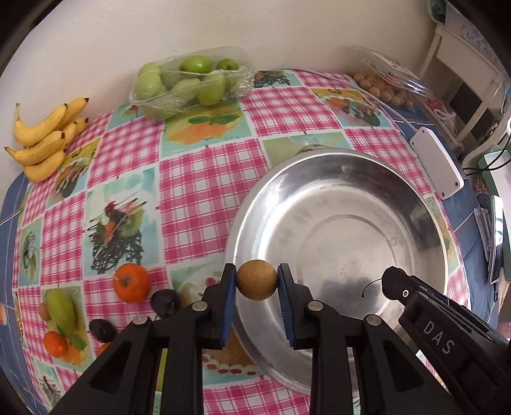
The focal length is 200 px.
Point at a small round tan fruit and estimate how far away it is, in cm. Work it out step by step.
Pixel: (256, 280)
Opposite edges: (253, 259), (260, 301)
Size in the image = sqrt((260 - 253)^2 + (301 - 259)^2) = 43 px
True size: about 2.5 cm
Depth = focal length * true size / size in the image = 200 * 2.5 / 43 = 11.6 cm
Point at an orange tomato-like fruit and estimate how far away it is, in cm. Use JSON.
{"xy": [132, 282], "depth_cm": 13.4}
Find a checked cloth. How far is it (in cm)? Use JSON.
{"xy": [204, 179], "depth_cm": 20.3}
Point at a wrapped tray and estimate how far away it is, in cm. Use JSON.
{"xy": [192, 81], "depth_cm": 22.1}
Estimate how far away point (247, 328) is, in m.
0.123
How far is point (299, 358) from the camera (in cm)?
13.1
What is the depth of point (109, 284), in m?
0.159
